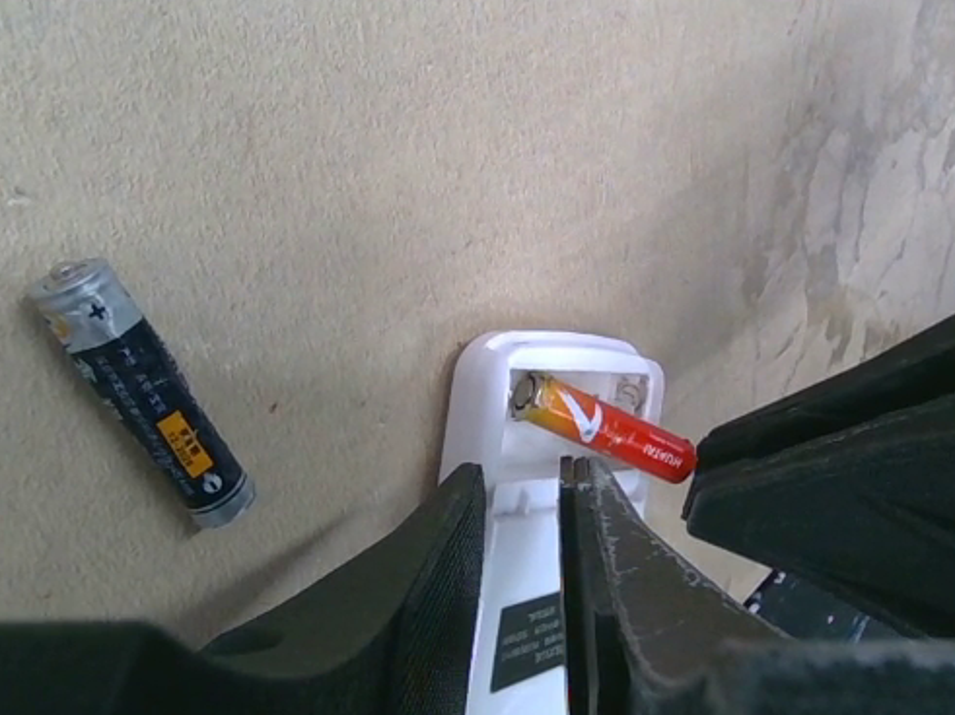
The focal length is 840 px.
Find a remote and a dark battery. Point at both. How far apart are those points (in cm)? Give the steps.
Remote: pixel (489, 397), depth ≈ 15.5 cm
Dark battery: pixel (139, 391), depth ≈ 11.1 cm
Gap in the image plane ≈ 4.3 cm
Depth gap = 15.5 - 11.1 = 4.4 cm
Straight-line distance = √(gap in the image plane² + depth gap²) = √(4.3² + 4.4²) = 6.2 cm
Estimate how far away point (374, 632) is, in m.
0.076
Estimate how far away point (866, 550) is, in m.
0.164
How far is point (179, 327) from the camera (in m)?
0.123
